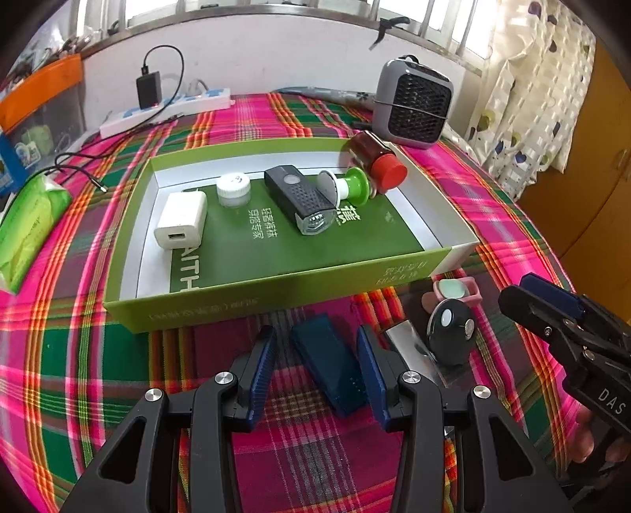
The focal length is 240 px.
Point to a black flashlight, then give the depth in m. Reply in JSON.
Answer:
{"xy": [302, 199], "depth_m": 0.161}

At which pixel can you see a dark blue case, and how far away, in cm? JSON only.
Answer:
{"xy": [329, 369], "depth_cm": 11.1}

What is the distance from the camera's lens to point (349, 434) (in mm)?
101

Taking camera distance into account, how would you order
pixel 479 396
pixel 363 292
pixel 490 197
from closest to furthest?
pixel 479 396 → pixel 363 292 → pixel 490 197

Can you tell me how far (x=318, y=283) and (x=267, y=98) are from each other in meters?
0.44

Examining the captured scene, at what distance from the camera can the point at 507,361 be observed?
0.435ft

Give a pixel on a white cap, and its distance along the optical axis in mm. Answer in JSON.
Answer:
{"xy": [234, 190], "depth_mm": 165}

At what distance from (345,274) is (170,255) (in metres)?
0.12

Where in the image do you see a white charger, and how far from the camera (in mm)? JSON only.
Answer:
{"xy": [182, 221], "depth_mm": 137}

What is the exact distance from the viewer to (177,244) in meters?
0.14

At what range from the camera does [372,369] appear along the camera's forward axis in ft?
0.28

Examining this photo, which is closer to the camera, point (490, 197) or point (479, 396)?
point (479, 396)

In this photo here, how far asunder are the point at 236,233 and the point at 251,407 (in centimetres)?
12.3

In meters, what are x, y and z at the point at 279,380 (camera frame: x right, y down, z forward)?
(-0.018, 0.057, 0.114)

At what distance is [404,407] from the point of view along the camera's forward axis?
0.221 feet

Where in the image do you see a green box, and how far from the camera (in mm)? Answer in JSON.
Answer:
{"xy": [276, 292], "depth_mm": 117}

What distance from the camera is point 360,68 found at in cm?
40.7

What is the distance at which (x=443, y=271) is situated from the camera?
0.17 m

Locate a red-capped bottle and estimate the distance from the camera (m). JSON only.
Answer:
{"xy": [379, 160], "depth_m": 0.180}

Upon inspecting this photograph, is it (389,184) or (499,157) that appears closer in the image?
(389,184)

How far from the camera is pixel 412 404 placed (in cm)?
6.8

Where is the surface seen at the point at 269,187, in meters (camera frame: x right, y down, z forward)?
(-0.037, -0.065, 0.185)

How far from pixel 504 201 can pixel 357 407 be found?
0.38 m
